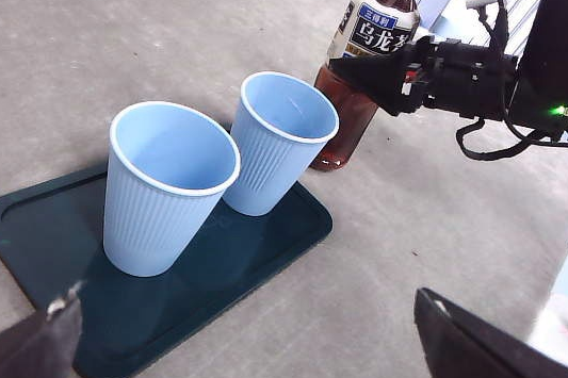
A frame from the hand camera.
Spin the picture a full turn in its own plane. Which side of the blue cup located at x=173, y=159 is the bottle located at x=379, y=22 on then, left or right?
Right.
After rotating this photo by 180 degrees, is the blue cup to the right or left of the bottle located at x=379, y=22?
Right.
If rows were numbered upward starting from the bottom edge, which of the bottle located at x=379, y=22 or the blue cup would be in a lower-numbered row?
The blue cup.
